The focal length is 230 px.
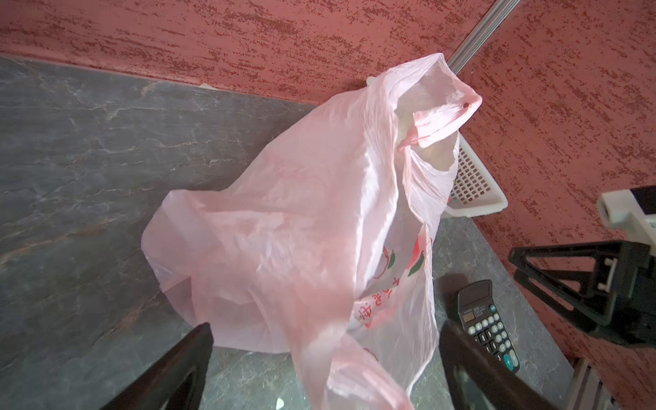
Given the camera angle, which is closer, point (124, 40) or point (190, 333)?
point (190, 333)

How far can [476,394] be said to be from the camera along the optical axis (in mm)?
75

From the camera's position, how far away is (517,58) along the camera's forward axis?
1.862 ft

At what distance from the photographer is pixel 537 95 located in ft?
1.794

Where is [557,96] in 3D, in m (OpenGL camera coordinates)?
(0.525, 0.227, -0.520)

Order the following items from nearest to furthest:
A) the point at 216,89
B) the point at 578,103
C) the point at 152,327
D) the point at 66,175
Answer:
1. the point at 152,327
2. the point at 66,175
3. the point at 216,89
4. the point at 578,103

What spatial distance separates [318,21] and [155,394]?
52.6cm

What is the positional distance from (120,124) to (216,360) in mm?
317

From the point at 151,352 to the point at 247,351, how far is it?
88mm

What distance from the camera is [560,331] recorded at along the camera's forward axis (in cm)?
54.5

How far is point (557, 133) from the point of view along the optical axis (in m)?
0.526

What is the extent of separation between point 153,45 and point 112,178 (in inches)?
8.99

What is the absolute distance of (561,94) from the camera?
0.514 meters

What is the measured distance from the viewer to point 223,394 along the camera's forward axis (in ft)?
0.737

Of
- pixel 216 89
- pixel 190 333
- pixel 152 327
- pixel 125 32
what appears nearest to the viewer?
pixel 190 333

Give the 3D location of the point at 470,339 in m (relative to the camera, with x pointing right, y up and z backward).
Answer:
(0.050, -0.044, -0.079)

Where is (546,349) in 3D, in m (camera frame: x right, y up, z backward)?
(0.461, -0.285, -0.480)

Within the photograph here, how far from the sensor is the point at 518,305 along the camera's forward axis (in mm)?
516

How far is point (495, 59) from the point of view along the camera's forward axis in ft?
1.975

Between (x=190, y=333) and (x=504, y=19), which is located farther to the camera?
(x=504, y=19)

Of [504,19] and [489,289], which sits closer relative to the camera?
[489,289]

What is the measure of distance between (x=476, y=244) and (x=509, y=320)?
0.162 metres

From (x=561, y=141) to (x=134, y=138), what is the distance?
826 millimetres
